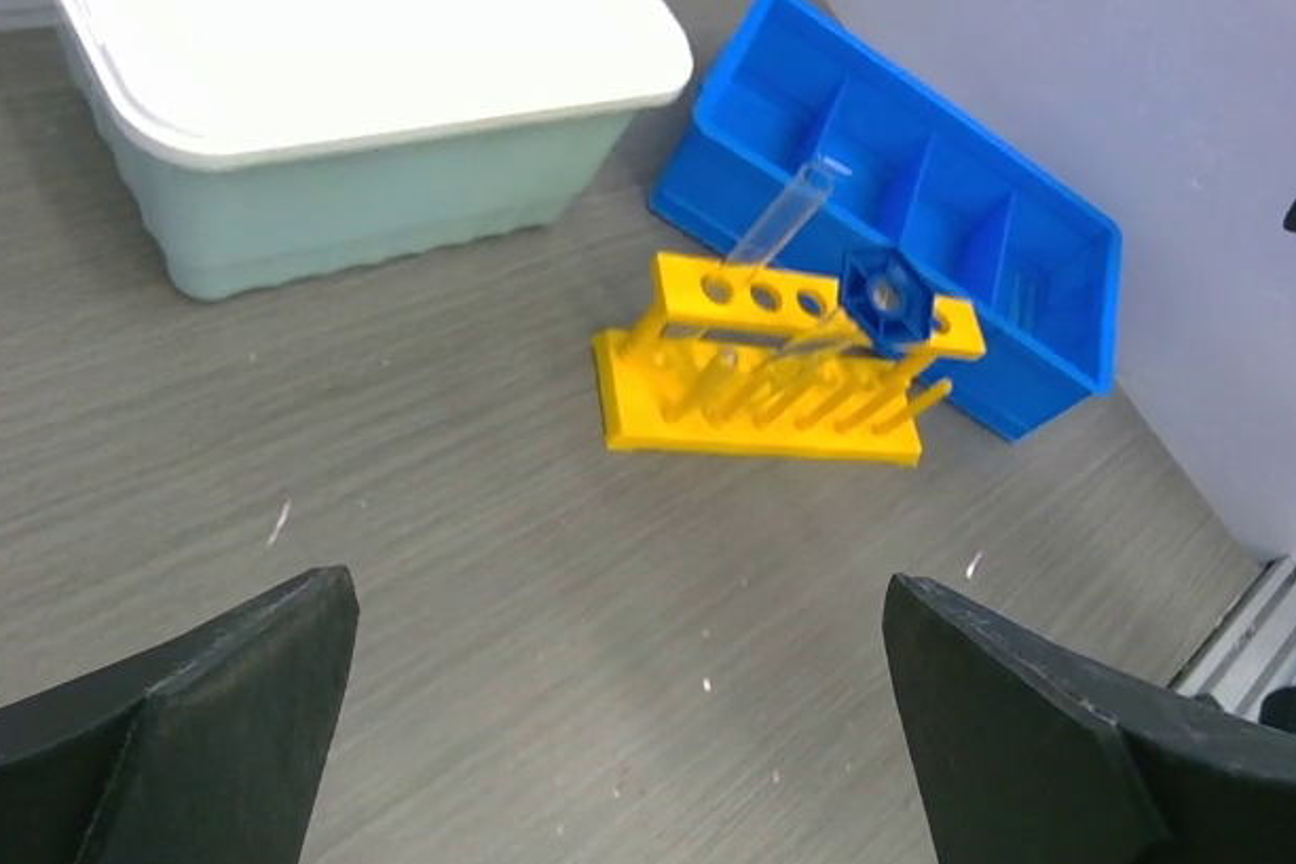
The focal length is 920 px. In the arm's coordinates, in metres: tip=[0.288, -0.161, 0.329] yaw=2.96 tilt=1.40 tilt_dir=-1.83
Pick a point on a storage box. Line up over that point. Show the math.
Storage box: pixel (360, 115)
Going straight down, the gripper lands at: (355, 840)
Gap right in the picture: about -0.055 m
Gap up in the picture: about 0.271 m
Picture right, in the arm's axes = (cos(yaw), sin(yaw)) = (cos(2.96), sin(2.96)) = (-0.984, 0.181)
Picture up, in the arm's axes = (-sin(yaw), cos(yaw)) = (-0.181, -0.984)
Move = gap right * picture right + gap up * picture up = -0.055 * (-0.984, 0.181) + 0.271 * (-0.181, -0.984) = (0.005, -0.277) m
Target = tip + move = (0.288, -0.161) + (0.005, -0.277) = (0.293, -0.438) m
Distance to move = sqrt(0.005^2 + (-0.277)^2) = 0.277 m
Already lined up (within 0.02 m)? 0.277 >= 0.02, so no
